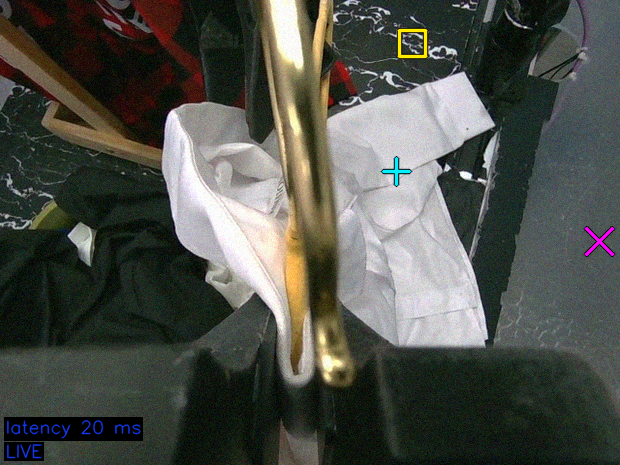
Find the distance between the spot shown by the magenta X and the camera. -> ~0.498 metres
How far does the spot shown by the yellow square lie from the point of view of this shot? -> ~0.585 metres
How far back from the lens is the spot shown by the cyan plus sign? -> ~0.521 metres
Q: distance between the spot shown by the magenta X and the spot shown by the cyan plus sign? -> ~0.282 metres
